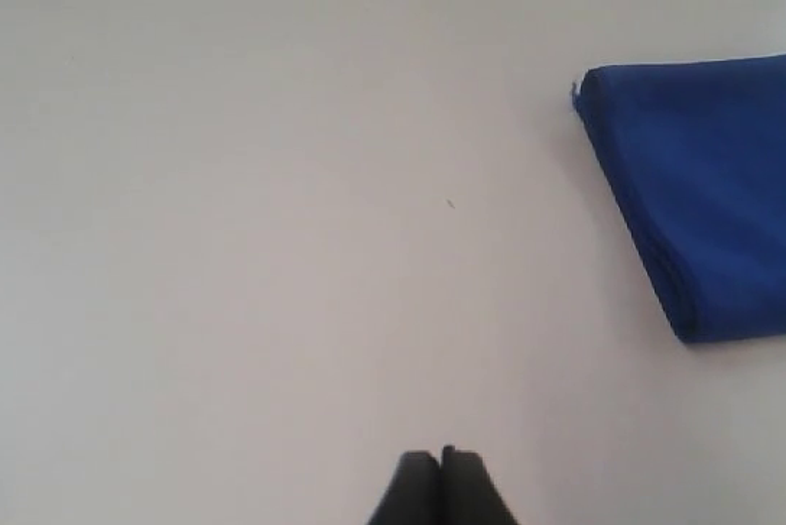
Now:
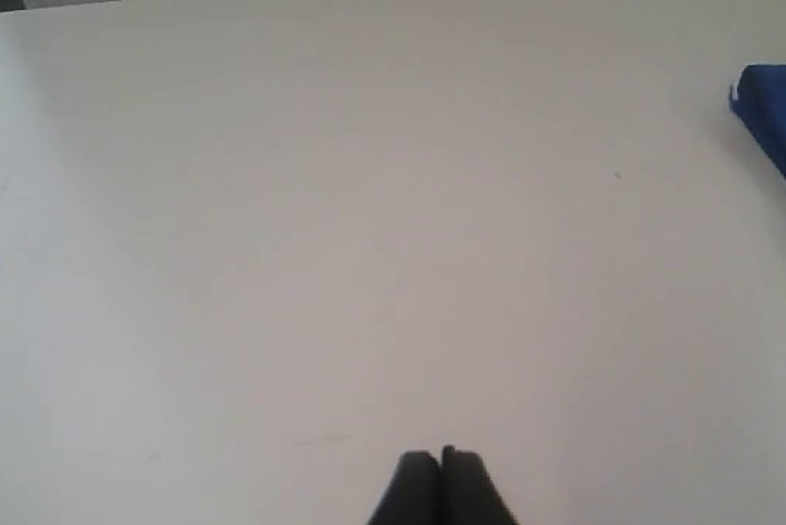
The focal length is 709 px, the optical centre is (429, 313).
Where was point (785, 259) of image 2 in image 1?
[615, 324]
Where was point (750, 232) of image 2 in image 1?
[584, 286]
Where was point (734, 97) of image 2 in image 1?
[577, 93]
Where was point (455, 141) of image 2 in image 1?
[274, 148]
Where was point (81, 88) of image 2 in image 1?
out of view
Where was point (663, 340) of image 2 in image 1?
[495, 441]
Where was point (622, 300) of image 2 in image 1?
[455, 387]
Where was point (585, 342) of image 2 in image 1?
[418, 448]
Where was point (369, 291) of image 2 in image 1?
[178, 387]
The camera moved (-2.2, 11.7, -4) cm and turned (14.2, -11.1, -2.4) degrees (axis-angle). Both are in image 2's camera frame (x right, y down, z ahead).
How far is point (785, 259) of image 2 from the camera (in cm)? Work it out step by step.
In image 1: (615, 324)
Lens distortion: small
Without the rotation = (615, 324) rotated by (-14.2, 11.1, 2.4) degrees = (778, 525)
Shift in y = 525 - 259 = 266 px
Pixels from centre = 525 - 313 = 212 px
Depth = (focal length * move down - pixels from centre * move ahead) / shift = (709 * 11.7 - 212 * (-4)) / 266 = (8295.3 - (-848)) / 266 = 9143.3 / 266 = 34.4 cm
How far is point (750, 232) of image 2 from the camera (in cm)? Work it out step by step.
In image 1: (584, 286)
Lens distortion: small
Without the rotation = (584, 286) rotated by (-14.2, 11.1, 2.4) degrees = (740, 479)
Shift in y = 479 - 232 = 247 px
Pixels from centre = 479 - 313 = 166 px
Depth = (focal length * move down - pixels from centre * move ahead) / shift = (709 * 11.7 - 166 * (-4)) / 247 = (8295.3 - (-664)) / 247 = 8959.3 / 247 = 36.3 cm
